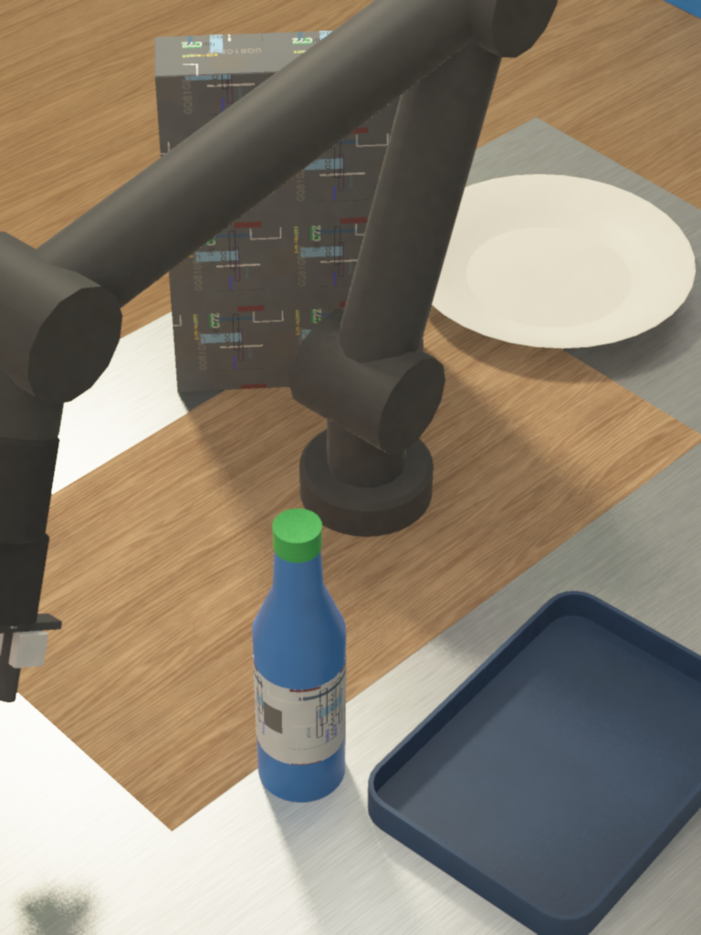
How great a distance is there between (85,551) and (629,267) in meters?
0.570

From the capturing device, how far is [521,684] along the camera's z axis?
142.4 centimetres

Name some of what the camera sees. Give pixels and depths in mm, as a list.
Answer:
- bottle (299,668): 1259 mm

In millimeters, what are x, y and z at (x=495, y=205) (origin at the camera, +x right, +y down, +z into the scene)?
(132, -239, 1832)

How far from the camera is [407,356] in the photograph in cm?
145.6

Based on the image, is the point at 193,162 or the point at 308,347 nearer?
the point at 193,162

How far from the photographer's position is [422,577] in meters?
1.505

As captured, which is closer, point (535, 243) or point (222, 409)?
point (222, 409)

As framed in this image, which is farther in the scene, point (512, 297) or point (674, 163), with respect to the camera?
point (674, 163)

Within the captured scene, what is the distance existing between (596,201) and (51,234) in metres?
1.540

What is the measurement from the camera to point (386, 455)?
1509 millimetres

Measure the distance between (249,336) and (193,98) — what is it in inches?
9.00

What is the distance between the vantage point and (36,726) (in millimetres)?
1398

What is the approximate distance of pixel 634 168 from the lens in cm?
334.1

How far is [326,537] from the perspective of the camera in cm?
153.6

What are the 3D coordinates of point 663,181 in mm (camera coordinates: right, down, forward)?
(516, -472, 3314)

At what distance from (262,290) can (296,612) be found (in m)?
0.423

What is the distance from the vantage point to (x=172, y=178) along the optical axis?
4.085ft
